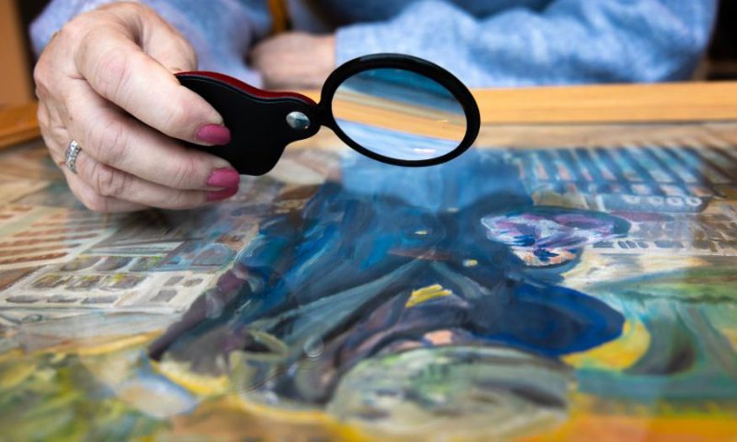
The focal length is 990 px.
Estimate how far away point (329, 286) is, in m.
0.336
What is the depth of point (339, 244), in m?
0.368
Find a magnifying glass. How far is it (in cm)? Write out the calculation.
Position in the image: (351, 109)
Opposite edges: (189, 145), (477, 109)
Size in pixels = sqrt((477 - 189)^2 + (145 - 109)^2) = 290 px
Actual size: about 11.0 cm
Depth = focal length * actual size / size in pixels = 990 * 11.0 / 290 = 37.6 cm
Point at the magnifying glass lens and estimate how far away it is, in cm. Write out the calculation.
Position in the image: (399, 114)
Opposite edges: (333, 98), (465, 131)
Size in pixels = sqrt((465 - 333)^2 + (131 - 98)^2) = 136 px
Actual size: about 5.2 cm
Depth = focal length * actual size / size in pixels = 990 * 5.2 / 136 = 37.9 cm
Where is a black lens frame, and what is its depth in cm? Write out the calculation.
Position in the image: (407, 66)
Opposite edges: (323, 87), (479, 117)
Size in pixels = sqrt((479 - 323)^2 + (117 - 87)^2) = 159 px
Actual size: about 5.8 cm
Depth = focal length * actual size / size in pixels = 990 * 5.8 / 159 = 36.1 cm
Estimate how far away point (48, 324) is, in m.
0.321
